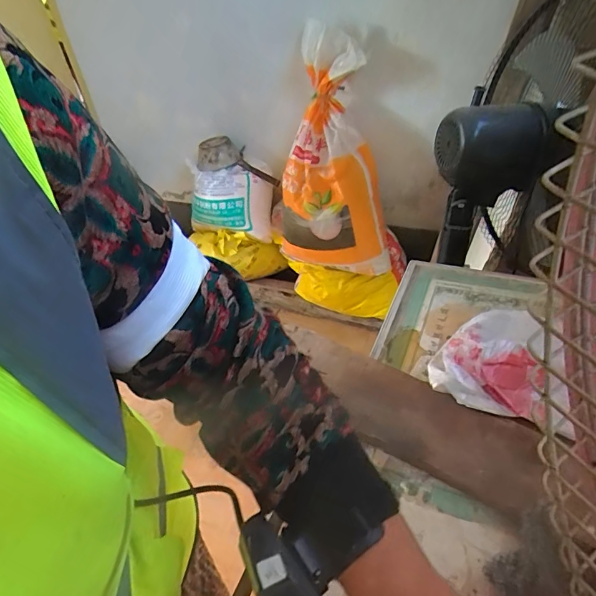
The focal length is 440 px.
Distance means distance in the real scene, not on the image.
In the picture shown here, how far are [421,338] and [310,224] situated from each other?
37.66 inches

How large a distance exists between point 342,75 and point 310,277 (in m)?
0.664

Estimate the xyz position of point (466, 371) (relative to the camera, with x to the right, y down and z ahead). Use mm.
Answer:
(178, 78, 463)

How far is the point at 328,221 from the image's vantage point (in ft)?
4.677

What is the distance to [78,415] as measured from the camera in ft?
0.643

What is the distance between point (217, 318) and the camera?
0.262 meters

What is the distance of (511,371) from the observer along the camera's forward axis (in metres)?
0.464

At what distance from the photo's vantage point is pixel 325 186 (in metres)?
1.388

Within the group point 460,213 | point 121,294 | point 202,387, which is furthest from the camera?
point 460,213

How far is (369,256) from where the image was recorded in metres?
1.467

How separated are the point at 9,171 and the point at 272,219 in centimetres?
156.9

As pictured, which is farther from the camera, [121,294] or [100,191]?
[121,294]

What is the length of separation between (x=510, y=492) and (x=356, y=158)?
1162 mm

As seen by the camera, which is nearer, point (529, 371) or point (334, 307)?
point (529, 371)

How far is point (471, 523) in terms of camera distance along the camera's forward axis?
0.378 m

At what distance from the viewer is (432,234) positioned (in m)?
1.668

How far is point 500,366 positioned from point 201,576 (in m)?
0.470

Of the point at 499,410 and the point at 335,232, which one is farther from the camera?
the point at 335,232

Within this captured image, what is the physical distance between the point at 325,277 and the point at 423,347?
100.0cm

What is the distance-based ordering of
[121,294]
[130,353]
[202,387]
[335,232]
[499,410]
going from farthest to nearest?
[335,232]
[499,410]
[202,387]
[130,353]
[121,294]

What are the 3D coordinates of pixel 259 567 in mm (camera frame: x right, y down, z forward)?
(-23, 161, 261)

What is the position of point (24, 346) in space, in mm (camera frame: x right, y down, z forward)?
(-104, 18, 165)

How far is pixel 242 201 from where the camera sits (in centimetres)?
166.8
